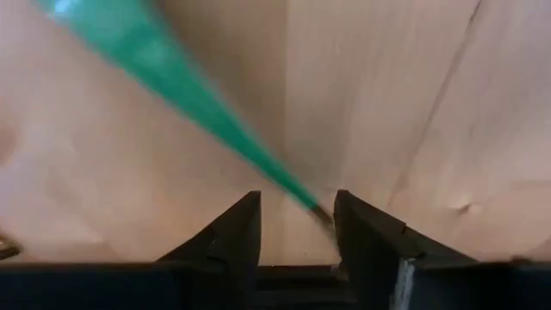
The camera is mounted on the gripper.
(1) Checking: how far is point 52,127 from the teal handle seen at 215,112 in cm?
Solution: 5.3 cm
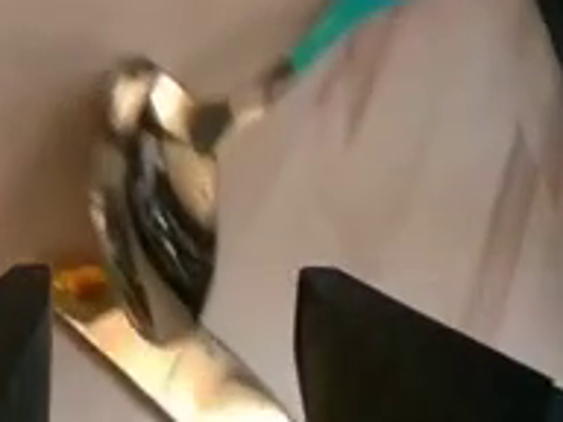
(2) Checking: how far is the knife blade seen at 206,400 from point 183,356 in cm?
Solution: 1.1 cm
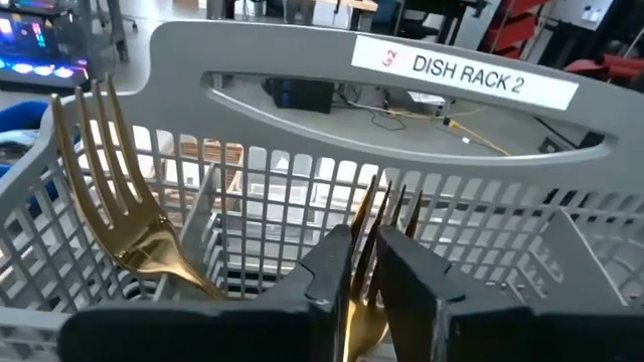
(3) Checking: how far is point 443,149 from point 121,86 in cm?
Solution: 255.0 cm
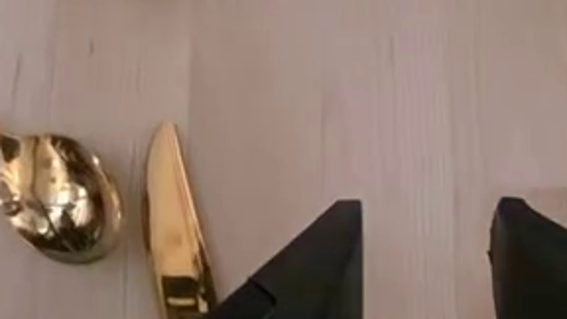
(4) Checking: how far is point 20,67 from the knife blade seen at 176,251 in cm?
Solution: 8.3 cm
